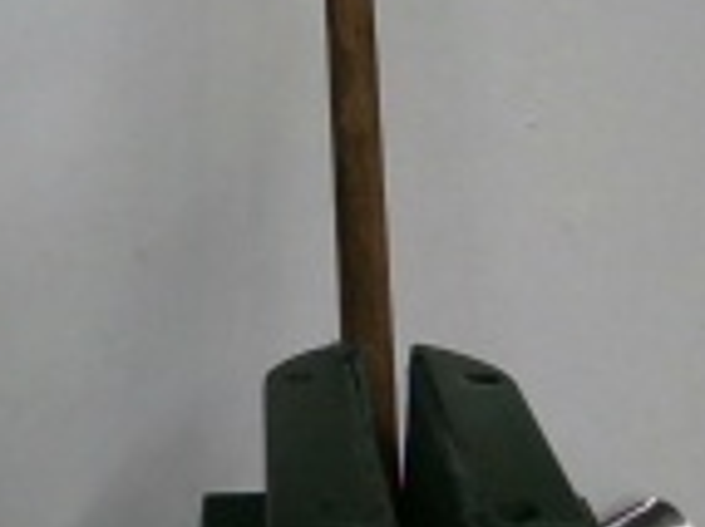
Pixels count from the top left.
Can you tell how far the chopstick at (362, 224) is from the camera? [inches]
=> 4.5 in.
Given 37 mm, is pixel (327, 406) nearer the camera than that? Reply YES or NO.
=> NO.
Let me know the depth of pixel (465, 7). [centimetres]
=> 20.7 cm.
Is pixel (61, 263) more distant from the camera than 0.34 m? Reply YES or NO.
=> NO.
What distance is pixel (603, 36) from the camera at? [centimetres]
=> 20.9 cm.
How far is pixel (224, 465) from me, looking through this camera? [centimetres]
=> 14.8 cm.
